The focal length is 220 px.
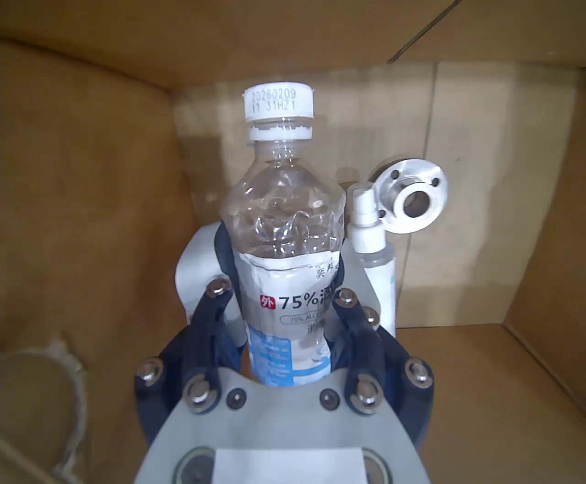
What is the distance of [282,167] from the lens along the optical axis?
3.62 inches

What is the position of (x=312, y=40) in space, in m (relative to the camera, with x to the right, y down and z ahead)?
(0.012, -0.089, 0.091)

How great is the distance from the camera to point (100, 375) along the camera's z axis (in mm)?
85

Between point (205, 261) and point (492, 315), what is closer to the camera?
point (205, 261)

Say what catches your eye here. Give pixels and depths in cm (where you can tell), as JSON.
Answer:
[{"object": "clear white-capped bottle", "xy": [286, 220]}, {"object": "cardboard box", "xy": [92, 183], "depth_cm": 8.6}, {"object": "white spray bottle", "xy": [373, 257], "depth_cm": 15.1}]

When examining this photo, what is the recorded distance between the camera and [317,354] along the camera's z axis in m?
0.117

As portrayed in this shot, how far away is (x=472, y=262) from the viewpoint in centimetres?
18.3

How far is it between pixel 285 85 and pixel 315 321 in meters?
0.104

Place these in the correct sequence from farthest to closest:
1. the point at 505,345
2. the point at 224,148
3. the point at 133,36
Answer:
the point at 505,345 → the point at 224,148 → the point at 133,36

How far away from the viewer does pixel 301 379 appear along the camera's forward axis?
11.9 cm

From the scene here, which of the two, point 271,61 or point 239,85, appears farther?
point 239,85

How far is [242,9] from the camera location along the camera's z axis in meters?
0.065

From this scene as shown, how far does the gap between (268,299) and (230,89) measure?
13.4 cm

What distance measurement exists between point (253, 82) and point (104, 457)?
20.8cm

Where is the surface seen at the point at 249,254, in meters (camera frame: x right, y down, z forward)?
(-0.016, 0.005, 0.094)

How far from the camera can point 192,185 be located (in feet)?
0.545

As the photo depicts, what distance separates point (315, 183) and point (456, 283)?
18.4cm

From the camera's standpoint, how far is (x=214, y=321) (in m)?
0.080
